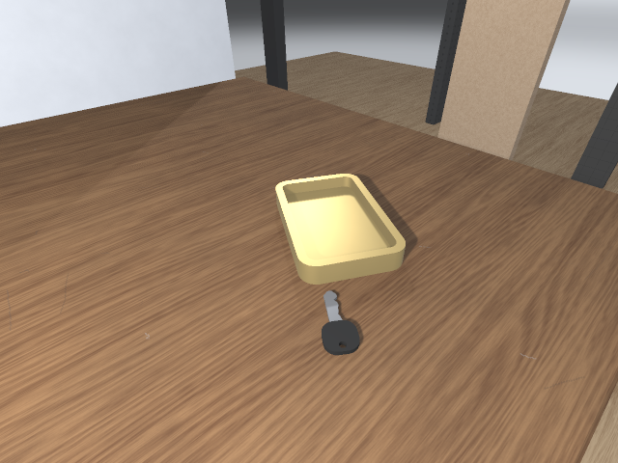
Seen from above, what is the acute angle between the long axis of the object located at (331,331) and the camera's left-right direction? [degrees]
82
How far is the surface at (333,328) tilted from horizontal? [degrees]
0
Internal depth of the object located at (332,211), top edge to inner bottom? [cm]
1.0
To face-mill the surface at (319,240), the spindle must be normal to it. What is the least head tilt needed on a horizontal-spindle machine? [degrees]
90
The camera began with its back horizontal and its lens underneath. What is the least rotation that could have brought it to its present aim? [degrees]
53
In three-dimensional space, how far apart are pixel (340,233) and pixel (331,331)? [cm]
8.3
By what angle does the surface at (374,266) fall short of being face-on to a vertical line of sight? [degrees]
90
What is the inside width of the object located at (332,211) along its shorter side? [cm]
6.0
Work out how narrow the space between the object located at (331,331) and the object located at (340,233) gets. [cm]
0.9
